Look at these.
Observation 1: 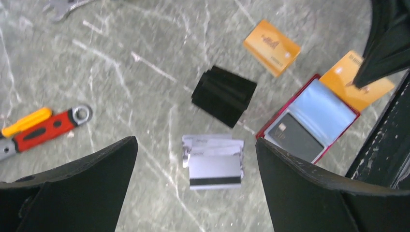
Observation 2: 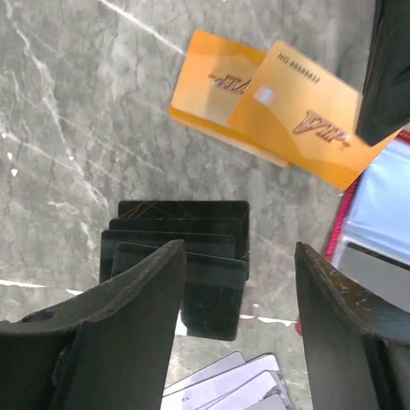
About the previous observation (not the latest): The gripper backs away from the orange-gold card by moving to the left.
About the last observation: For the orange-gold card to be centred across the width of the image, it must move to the left.
